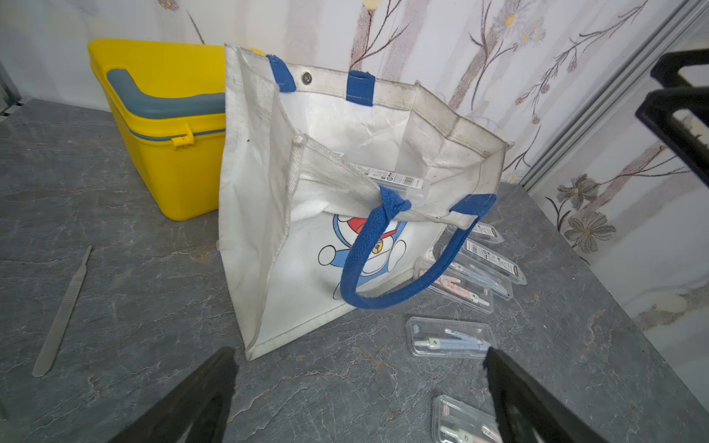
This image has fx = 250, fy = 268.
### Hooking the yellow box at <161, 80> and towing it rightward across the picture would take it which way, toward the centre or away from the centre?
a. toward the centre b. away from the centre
a

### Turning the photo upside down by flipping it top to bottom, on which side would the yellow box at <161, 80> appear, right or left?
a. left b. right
a

